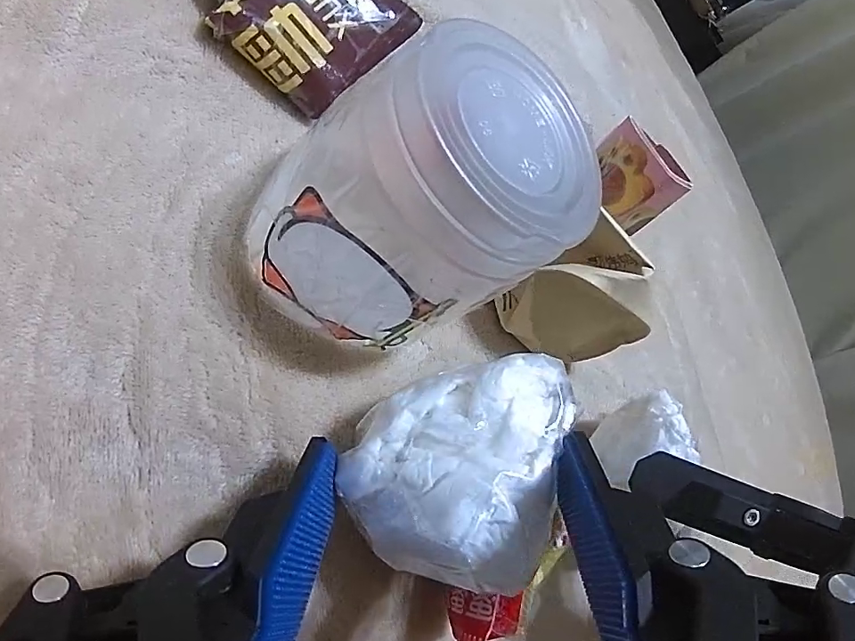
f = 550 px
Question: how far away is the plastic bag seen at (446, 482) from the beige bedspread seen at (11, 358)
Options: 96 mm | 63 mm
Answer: 96 mm

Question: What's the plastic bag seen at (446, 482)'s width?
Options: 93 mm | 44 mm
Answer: 44 mm

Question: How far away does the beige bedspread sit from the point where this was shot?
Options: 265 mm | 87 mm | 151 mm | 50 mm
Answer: 87 mm

